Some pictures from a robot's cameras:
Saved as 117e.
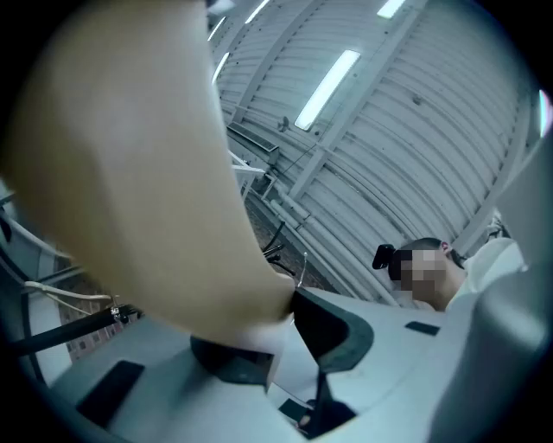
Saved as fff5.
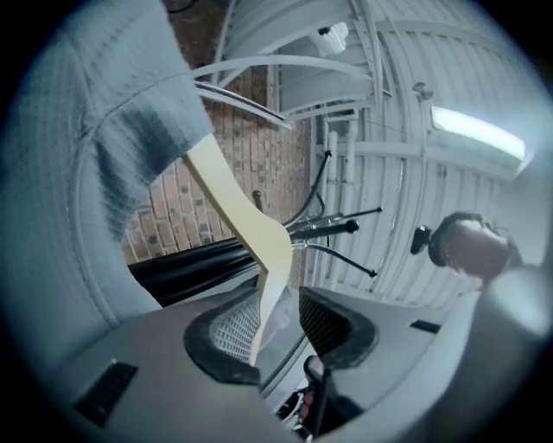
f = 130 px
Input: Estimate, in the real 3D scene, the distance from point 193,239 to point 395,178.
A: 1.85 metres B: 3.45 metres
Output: A
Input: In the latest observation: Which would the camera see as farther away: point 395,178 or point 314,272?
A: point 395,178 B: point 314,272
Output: B
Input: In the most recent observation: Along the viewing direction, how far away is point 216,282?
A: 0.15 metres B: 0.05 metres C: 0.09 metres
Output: A
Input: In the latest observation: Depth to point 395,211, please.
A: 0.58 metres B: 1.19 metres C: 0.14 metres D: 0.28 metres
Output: B
